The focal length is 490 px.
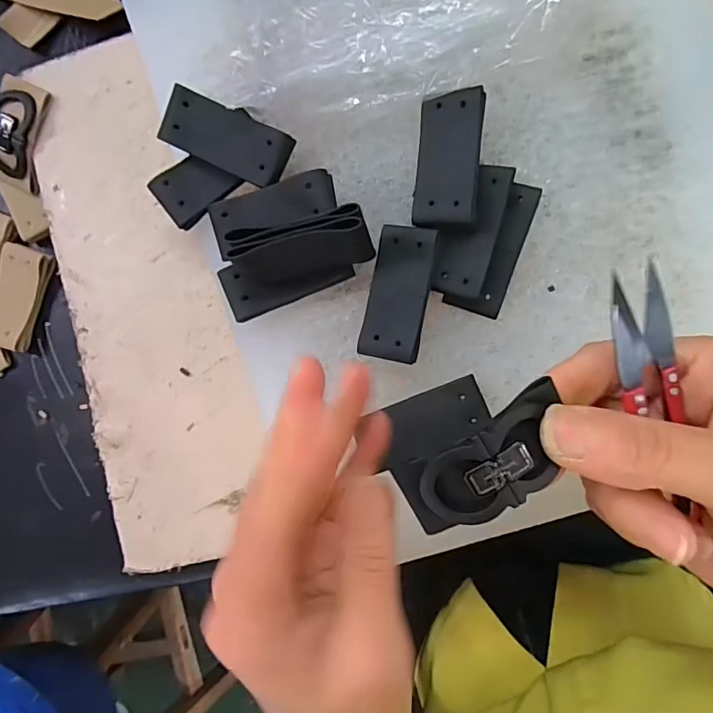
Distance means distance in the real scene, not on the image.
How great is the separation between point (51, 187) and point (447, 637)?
0.371 metres

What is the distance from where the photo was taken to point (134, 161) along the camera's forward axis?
0.274 metres

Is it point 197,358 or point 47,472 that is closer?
point 197,358

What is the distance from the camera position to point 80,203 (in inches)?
11.03

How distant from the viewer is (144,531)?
0.273 m

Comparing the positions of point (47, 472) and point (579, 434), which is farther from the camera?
point (47, 472)

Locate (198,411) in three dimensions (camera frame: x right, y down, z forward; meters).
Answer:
(-0.087, 0.031, 0.270)

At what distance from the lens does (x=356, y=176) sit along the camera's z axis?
0.238 metres

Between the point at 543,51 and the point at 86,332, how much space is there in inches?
10.89

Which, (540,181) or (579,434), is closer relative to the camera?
(579,434)

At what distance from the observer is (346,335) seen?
23.7 cm

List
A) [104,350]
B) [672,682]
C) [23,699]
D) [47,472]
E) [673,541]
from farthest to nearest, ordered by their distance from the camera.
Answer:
[23,699]
[47,472]
[104,350]
[672,682]
[673,541]

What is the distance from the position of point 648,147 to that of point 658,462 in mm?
157

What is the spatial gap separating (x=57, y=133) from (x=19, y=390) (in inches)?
6.25

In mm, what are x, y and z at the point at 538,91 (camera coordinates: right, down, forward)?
(85, -123, 227)

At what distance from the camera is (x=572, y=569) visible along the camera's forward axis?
0.318m

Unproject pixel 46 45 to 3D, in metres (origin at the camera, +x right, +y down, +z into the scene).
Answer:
(-0.198, -0.199, 0.312)

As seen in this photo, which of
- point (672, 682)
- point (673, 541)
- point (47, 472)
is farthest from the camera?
point (47, 472)

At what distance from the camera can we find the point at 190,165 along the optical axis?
0.783 feet

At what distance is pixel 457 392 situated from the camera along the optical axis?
8.72 inches

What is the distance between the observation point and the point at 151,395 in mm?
270

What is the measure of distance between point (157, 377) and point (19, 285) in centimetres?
11.4

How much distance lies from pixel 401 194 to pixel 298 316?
3.03 inches
